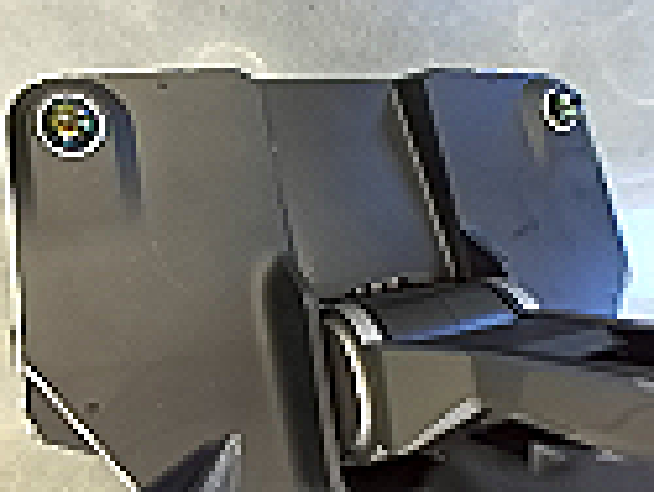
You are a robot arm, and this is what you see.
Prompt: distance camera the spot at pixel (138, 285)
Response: 39.2 cm, roughly.

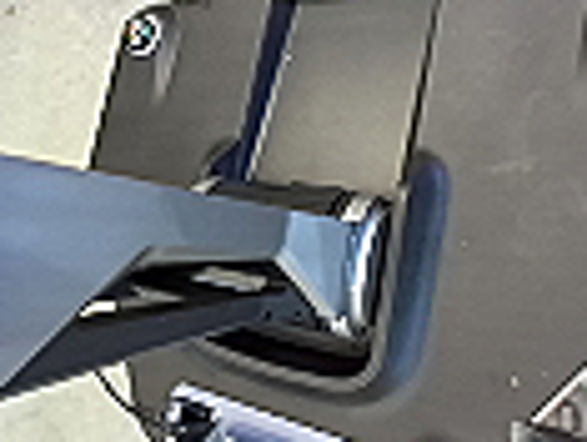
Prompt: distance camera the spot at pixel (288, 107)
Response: 52.9 cm, roughly.

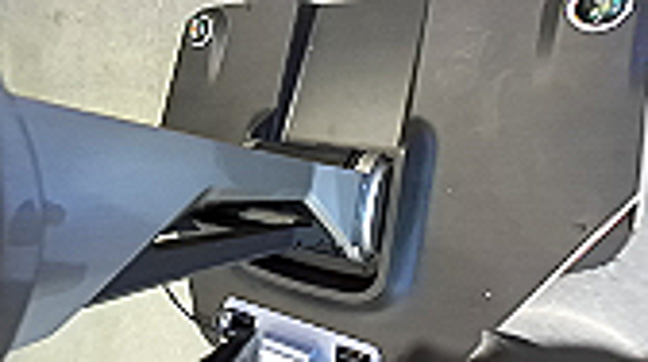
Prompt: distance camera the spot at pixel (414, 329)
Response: 37.2 cm, roughly.

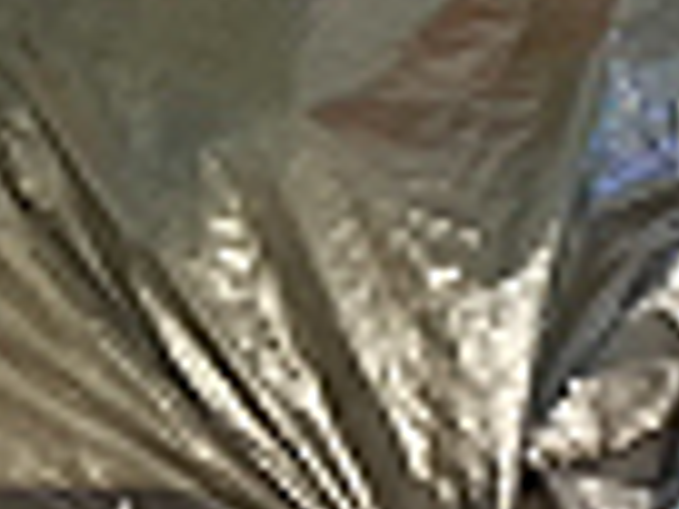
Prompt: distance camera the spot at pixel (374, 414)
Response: 13.0 cm, roughly.

